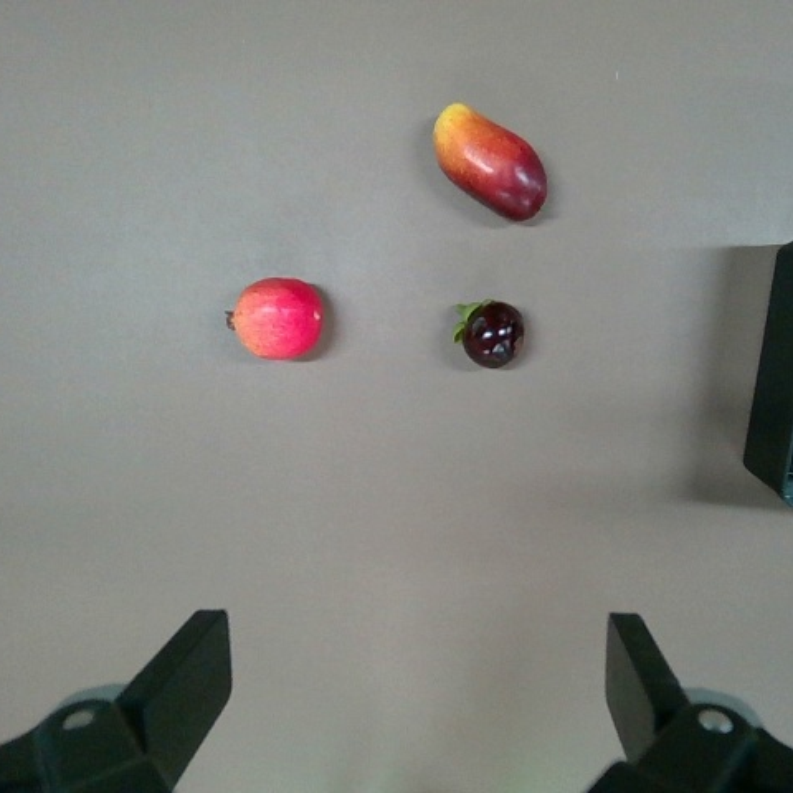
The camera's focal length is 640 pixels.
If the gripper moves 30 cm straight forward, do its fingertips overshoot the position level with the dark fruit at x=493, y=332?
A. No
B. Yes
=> A
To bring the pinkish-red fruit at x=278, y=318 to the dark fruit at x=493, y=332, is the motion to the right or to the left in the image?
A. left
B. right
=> B
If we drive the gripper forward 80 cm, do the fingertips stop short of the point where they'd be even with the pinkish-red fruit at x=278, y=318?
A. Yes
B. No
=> B
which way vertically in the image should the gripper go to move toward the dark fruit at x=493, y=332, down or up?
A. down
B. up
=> B
